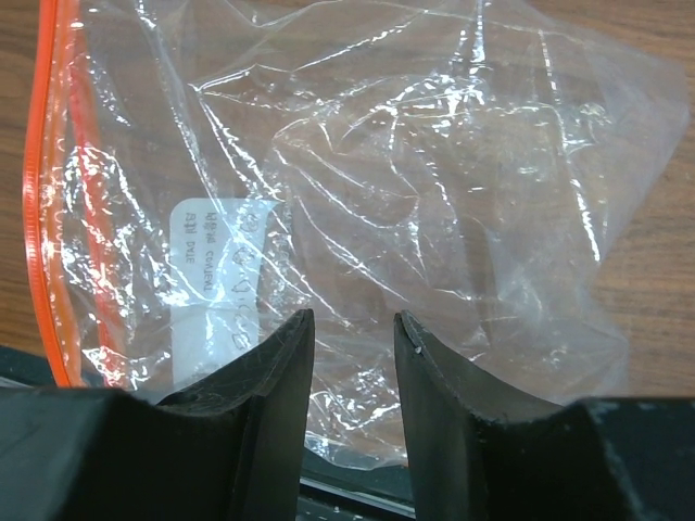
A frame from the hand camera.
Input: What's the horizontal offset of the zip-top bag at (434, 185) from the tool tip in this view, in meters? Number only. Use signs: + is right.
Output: 0.041
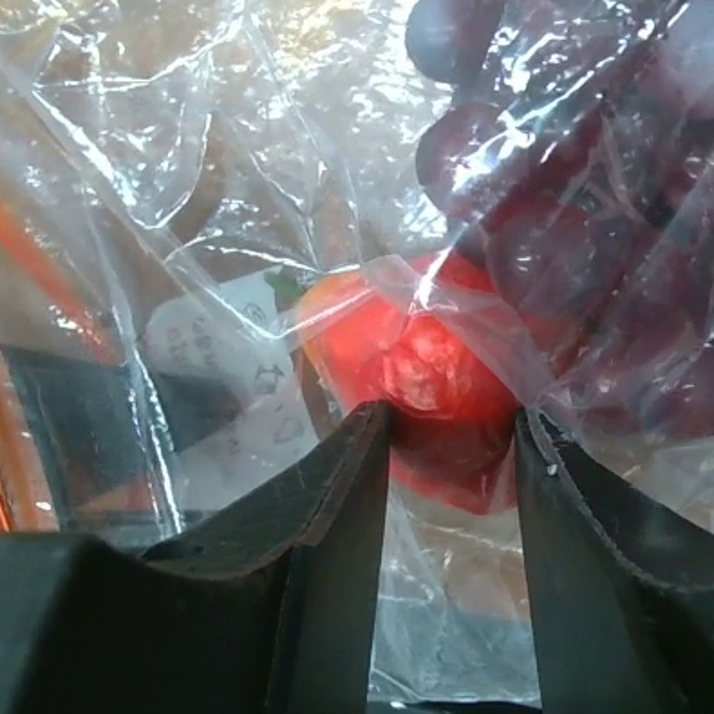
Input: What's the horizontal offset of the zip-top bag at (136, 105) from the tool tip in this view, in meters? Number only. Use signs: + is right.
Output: -0.092
